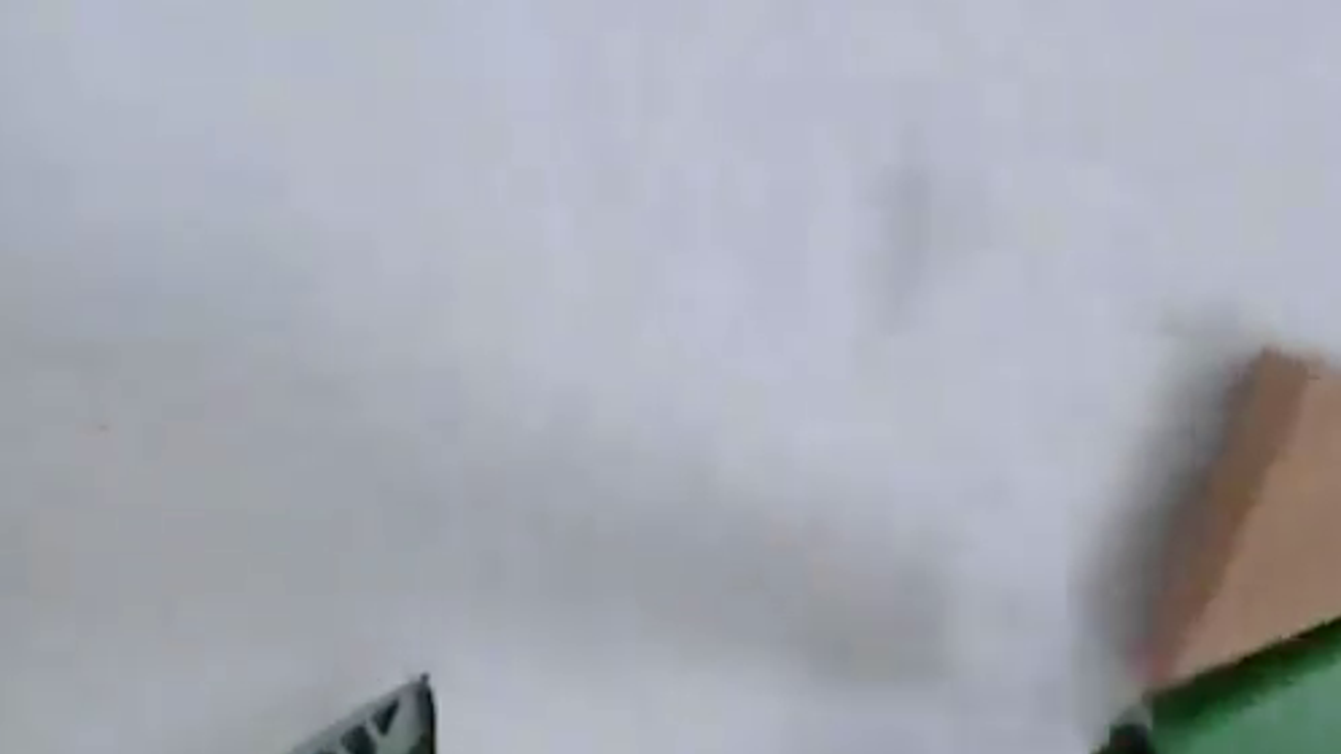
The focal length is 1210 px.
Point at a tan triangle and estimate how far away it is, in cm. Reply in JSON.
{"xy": [1269, 561], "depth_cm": 11.3}
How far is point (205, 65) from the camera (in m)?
0.11
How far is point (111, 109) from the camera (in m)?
0.11
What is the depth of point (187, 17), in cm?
10.8
